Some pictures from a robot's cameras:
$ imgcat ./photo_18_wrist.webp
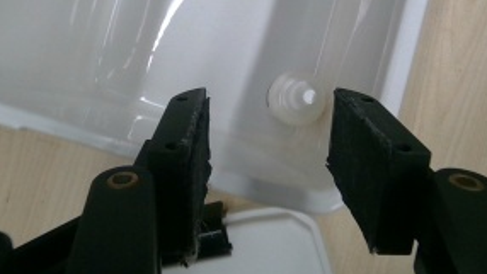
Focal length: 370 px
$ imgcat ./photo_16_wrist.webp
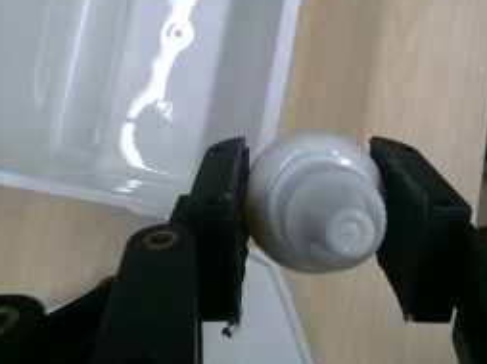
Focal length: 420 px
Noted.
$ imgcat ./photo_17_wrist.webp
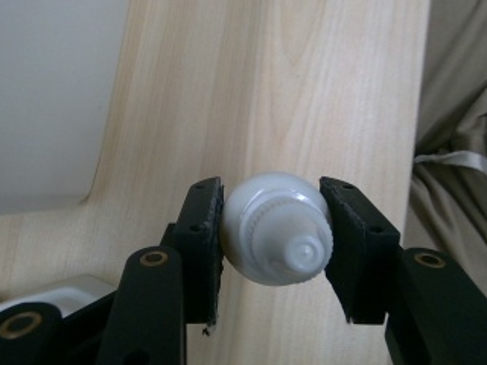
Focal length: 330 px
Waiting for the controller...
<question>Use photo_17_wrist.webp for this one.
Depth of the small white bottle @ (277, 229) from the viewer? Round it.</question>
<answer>About 8 centimeters.</answer>
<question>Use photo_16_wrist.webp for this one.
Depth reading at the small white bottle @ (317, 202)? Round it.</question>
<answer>The camera is 8 centimeters from the small white bottle @ (317, 202).</answer>
